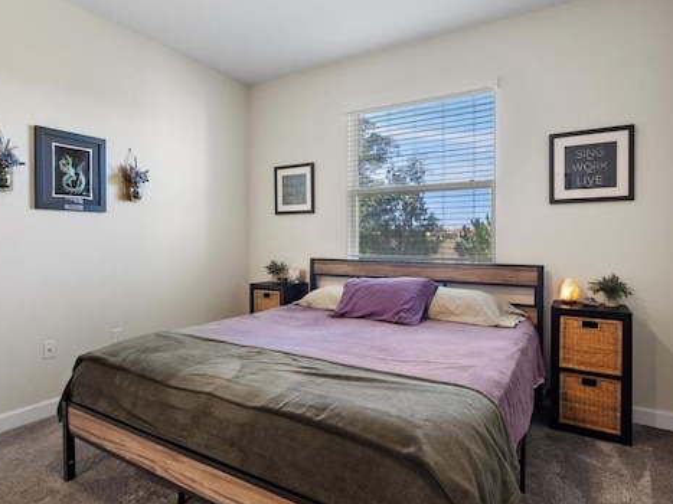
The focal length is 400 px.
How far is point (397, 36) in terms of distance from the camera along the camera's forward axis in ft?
10.4

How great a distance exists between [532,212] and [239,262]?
284cm

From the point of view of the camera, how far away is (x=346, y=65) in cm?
362

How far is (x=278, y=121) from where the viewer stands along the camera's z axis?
4067 mm

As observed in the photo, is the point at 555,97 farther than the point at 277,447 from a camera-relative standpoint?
Yes

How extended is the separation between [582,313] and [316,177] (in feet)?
8.13

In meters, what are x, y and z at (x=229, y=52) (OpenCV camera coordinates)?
(-0.94, -1.77, 3.49)

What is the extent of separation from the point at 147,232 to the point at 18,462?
1.73 metres

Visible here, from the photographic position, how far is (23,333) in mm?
2670

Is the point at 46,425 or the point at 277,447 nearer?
the point at 277,447

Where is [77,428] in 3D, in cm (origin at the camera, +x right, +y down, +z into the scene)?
(-125, 84, 199)

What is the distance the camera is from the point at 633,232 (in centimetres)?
253

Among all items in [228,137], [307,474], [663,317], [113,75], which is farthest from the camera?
[228,137]

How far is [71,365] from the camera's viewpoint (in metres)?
2.93

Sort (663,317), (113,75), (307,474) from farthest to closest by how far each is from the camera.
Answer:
(113,75), (663,317), (307,474)

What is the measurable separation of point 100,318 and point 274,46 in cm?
260

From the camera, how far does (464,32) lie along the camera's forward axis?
303 centimetres

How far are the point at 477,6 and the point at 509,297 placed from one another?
209 cm

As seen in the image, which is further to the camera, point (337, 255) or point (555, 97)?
point (337, 255)

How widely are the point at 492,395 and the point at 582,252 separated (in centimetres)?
175

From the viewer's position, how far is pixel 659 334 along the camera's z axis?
2501 mm

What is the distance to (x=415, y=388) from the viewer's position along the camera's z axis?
1.44 m

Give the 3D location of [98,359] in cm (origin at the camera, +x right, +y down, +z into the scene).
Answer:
(-111, 50, 193)
